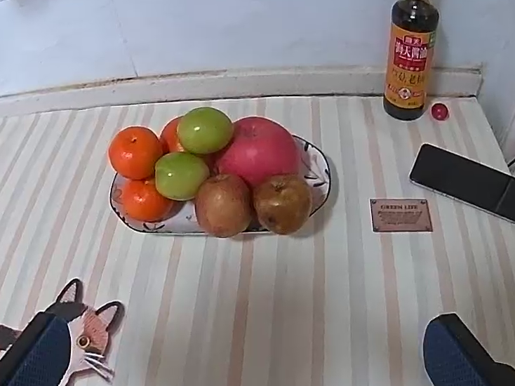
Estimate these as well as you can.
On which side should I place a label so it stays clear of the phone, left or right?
left
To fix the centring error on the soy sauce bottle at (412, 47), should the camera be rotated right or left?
right
